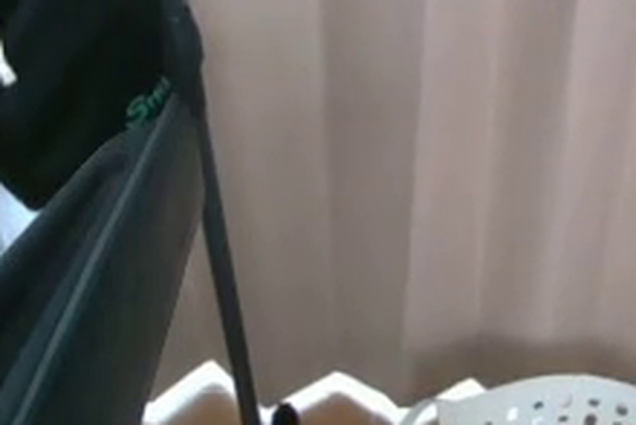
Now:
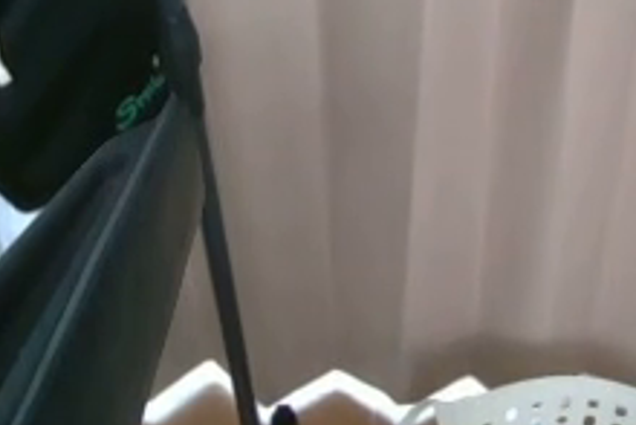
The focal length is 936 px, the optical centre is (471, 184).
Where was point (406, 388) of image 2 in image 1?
[407, 389]
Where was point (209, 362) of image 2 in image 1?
[210, 363]
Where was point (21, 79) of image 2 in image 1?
[26, 78]
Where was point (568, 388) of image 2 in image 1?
[569, 387]
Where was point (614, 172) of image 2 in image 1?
[615, 170]
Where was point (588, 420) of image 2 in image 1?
[589, 419]
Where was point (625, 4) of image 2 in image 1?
[627, 3]
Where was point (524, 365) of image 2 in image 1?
[525, 365]
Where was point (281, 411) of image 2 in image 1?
[283, 411]
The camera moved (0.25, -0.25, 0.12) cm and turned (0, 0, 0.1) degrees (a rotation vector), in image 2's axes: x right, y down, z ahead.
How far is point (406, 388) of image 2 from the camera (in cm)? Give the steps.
Same point in image 1: (407, 389)
Lens distortion: small
Without the rotation = (407, 389) rotated by (0, 0, -0.1) degrees = (407, 389)
Disparity in x = 407 - 406 = 1 px, too small to triangulate
Estimated depth ≈ 142.1 cm
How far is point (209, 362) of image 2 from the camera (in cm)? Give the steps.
Same point in image 1: (210, 363)
Lens distortion: small
Without the rotation = (210, 363) rotated by (0, 0, -0.1) degrees = (210, 363)
Disparity in x = 210 - 209 = 1 px, too small to triangulate
Estimated depth ≈ 144.3 cm
